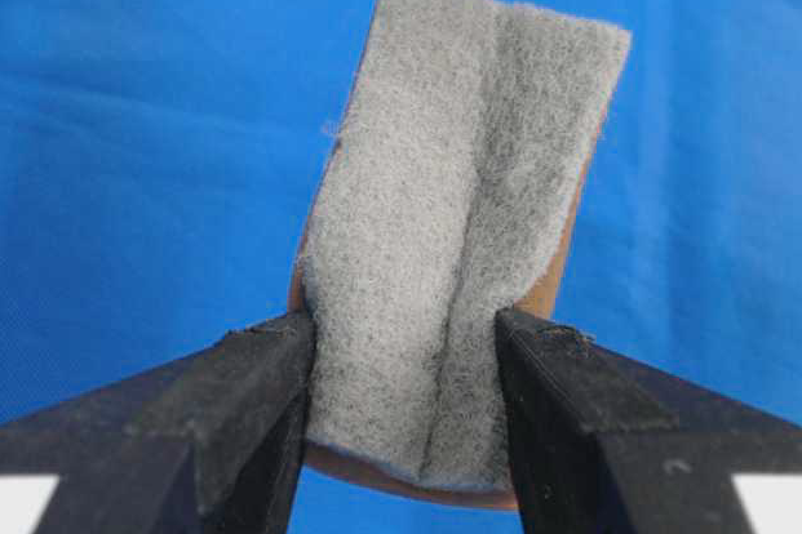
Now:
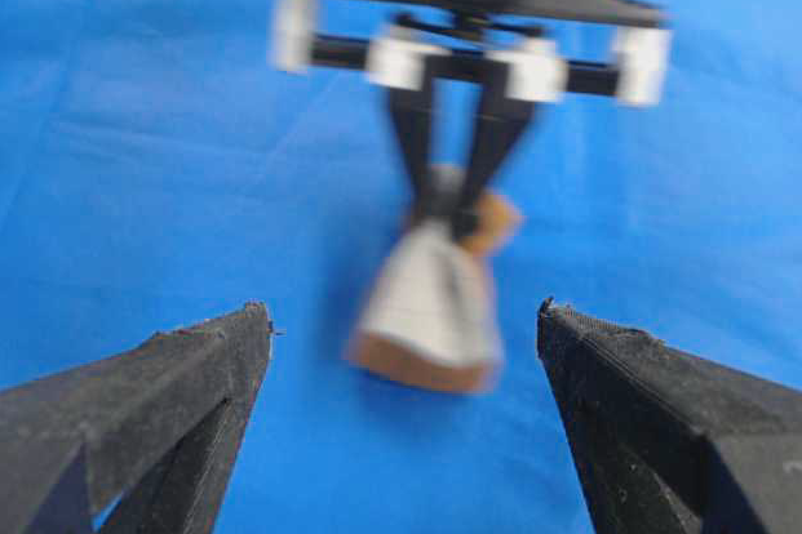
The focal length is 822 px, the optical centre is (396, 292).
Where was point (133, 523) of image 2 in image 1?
on the gripper
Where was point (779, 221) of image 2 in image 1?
out of view
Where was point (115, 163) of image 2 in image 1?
[64, 137]
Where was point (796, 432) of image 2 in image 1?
on the gripper
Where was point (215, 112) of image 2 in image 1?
[193, 64]
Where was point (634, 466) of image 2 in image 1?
on the gripper
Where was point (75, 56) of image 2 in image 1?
out of view
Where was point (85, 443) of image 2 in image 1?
on the gripper
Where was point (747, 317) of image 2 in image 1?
out of view
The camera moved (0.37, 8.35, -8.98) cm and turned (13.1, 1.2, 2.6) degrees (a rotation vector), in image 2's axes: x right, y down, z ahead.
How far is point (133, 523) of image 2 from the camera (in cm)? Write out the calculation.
In image 1: it moves with the camera, so can't triangulate
Depth: about 12.8 cm
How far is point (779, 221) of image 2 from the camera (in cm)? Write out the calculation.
In image 1: out of view, so can't triangulate
Depth: about 42.3 cm
